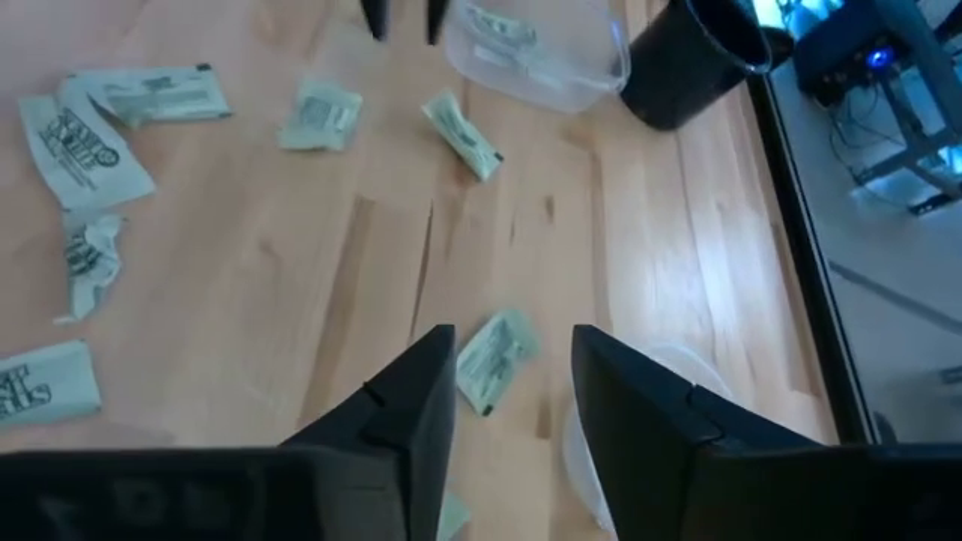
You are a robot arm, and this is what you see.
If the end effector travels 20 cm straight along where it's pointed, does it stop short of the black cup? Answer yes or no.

Yes

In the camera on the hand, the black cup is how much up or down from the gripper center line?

Viewed through the wrist-mounted camera, the black cup is displaced vertically from the gripper's boresight by 8.0 cm up.

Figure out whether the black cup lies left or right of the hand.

To line up with the black cup, the gripper must shift right.

